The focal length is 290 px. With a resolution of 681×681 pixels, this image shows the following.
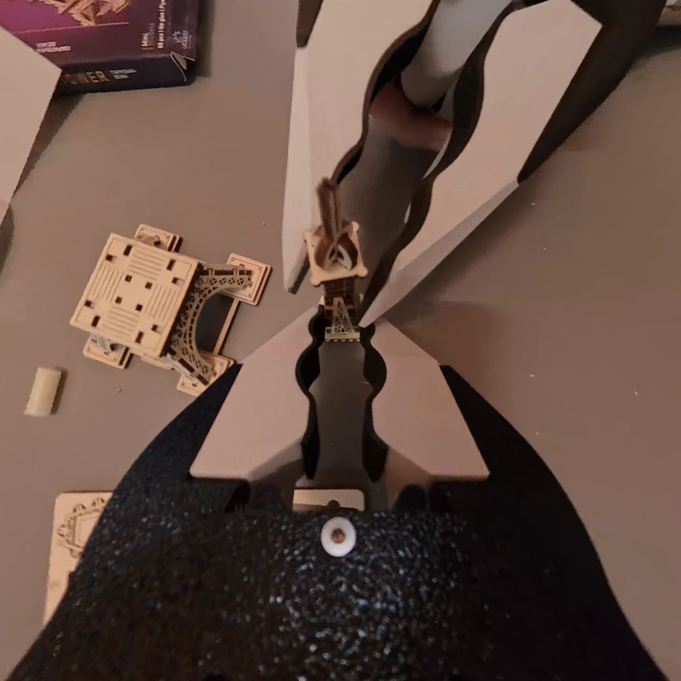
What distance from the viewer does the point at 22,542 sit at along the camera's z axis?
0.507ft

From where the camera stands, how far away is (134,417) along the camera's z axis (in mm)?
162

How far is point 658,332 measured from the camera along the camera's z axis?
6.26 inches

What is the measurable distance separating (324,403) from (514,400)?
10.5 centimetres

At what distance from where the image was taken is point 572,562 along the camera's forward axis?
5.0cm

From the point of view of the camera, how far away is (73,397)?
0.16m

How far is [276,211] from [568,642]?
195 mm

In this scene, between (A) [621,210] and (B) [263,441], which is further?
(A) [621,210]

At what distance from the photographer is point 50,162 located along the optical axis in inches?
7.21

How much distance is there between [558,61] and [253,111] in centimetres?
17.4

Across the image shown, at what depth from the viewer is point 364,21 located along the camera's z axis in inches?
2.86

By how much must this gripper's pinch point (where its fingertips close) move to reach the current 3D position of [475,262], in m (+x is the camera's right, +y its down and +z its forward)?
(0.079, -0.031, 0.015)

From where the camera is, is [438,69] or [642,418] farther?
[642,418]

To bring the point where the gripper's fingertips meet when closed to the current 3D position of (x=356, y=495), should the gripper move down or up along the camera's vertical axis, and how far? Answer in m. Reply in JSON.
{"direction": "down", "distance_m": 0.097}

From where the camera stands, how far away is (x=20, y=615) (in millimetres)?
150

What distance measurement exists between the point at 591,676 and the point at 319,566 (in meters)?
0.04

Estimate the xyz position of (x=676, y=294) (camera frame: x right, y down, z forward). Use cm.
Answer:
(19.0, -2.6, 16.1)

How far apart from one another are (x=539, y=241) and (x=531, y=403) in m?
0.10

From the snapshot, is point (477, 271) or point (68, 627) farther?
point (477, 271)

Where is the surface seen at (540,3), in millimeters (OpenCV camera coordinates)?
(54, -91, 77)

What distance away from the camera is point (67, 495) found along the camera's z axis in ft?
0.51

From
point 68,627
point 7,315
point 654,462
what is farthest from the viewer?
point 7,315

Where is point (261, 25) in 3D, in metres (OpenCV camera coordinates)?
(-0.053, -0.212, 0.192)

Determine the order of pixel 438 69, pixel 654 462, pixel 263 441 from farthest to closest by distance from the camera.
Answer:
pixel 654 462 → pixel 438 69 → pixel 263 441

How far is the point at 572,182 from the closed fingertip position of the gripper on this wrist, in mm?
162

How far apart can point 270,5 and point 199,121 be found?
0.317 feet

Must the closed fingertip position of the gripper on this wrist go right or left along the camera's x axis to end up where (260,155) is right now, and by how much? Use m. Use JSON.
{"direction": "left", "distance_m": 0.051}
